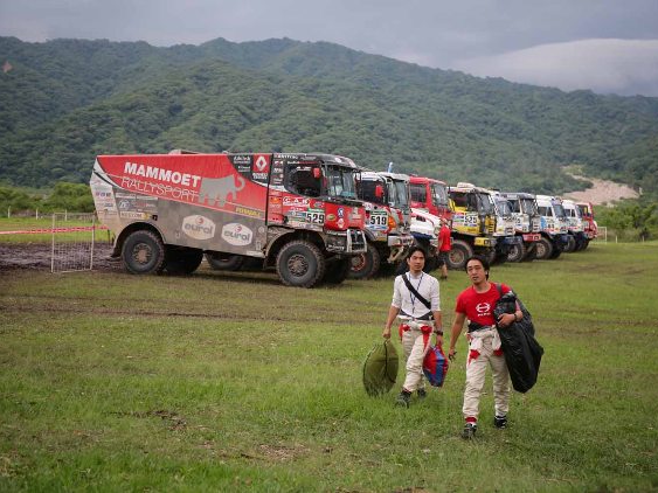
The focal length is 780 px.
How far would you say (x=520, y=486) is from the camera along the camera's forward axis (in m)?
5.74

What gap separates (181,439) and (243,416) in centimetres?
97

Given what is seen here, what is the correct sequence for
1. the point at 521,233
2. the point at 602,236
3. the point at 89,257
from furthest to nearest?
the point at 602,236 → the point at 521,233 → the point at 89,257

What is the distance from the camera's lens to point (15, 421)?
639 cm

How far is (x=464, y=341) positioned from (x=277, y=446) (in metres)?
6.77

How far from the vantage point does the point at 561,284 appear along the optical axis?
22912 millimetres

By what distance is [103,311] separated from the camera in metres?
13.3

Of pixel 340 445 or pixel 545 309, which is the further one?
pixel 545 309

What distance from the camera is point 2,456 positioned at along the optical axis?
5383mm

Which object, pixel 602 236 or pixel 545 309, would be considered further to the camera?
pixel 602 236

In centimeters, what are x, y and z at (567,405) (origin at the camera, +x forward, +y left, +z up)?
(844, -257, -172)

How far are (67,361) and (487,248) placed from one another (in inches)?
793

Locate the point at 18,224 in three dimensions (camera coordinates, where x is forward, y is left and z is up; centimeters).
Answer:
(3752, 1488, 104)

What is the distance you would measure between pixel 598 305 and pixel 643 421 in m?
10.9

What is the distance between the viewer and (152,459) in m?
5.60

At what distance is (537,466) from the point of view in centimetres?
638

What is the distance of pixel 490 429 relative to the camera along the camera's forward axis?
290 inches

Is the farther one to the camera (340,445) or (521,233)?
(521,233)

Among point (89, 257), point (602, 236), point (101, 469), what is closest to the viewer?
point (101, 469)

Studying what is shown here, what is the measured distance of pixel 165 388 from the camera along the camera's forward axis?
7.93 meters

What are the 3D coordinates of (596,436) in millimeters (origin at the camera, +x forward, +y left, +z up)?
(7327, -2507, -1779)

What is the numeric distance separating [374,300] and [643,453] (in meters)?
10.5

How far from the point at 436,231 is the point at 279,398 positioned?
16415 mm
